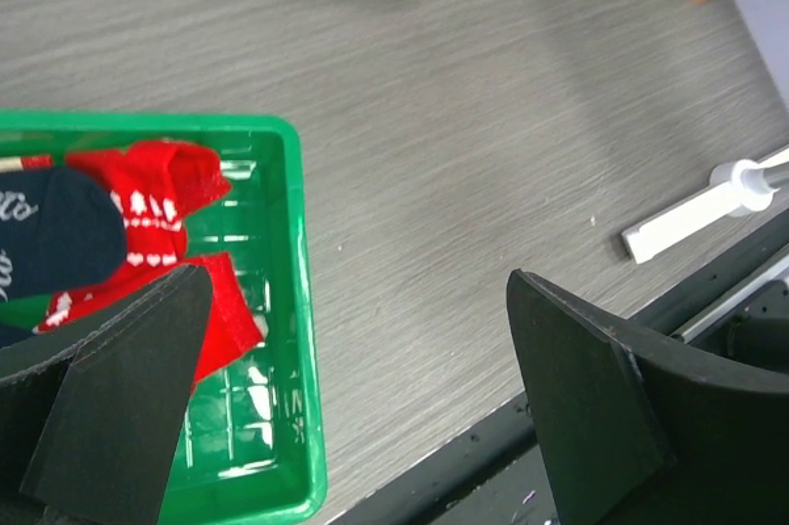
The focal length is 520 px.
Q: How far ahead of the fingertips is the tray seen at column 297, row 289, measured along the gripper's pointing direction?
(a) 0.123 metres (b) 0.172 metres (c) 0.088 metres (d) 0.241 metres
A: c
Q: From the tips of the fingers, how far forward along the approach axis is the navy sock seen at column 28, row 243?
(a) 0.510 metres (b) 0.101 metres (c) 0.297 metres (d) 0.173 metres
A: b
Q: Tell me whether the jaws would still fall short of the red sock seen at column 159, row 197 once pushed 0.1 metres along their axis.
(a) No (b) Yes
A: b
